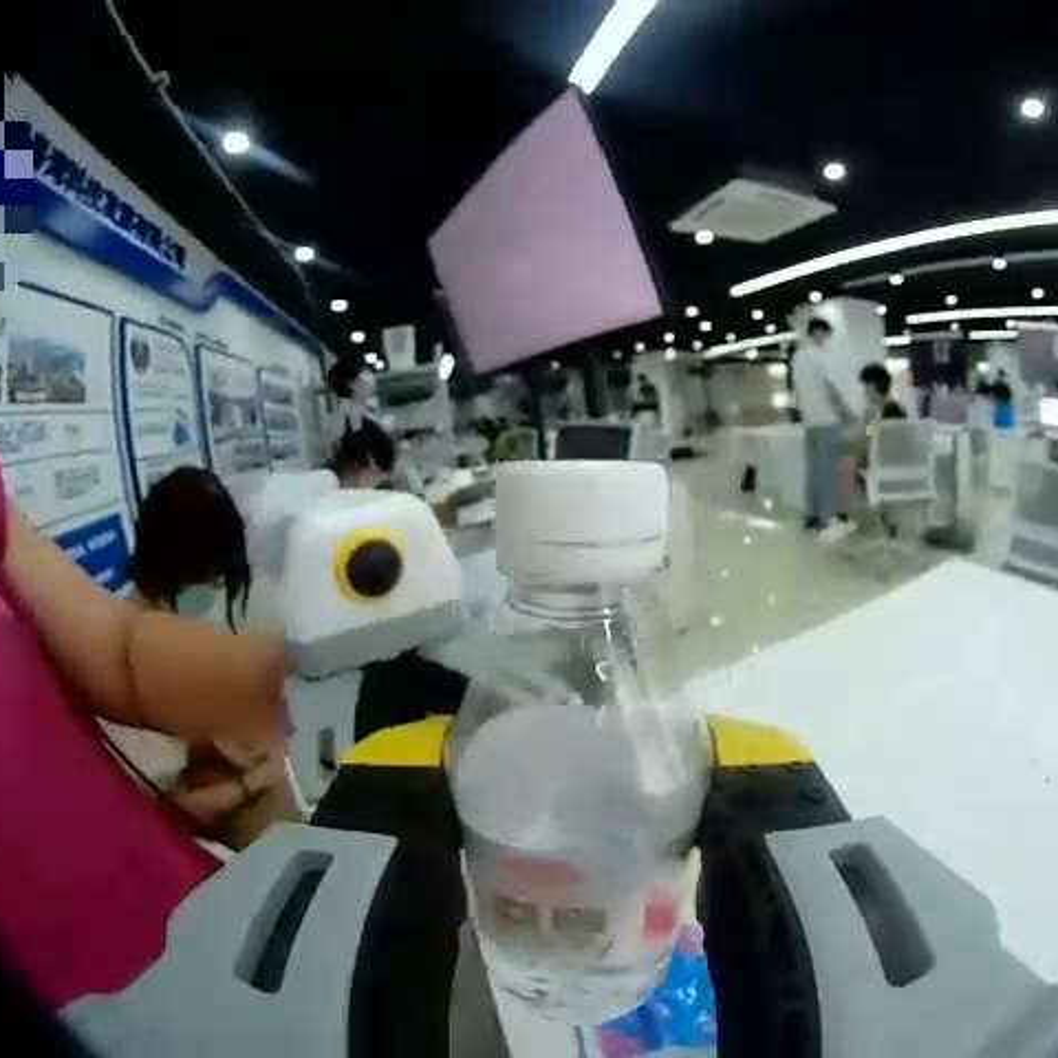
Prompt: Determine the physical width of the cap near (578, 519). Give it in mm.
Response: 20

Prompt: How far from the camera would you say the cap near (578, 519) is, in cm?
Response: 7.5

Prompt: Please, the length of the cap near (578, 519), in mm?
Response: 29

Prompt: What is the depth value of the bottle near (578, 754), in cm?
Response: 7.5

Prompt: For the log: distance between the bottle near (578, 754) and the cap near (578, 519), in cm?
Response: 4.1

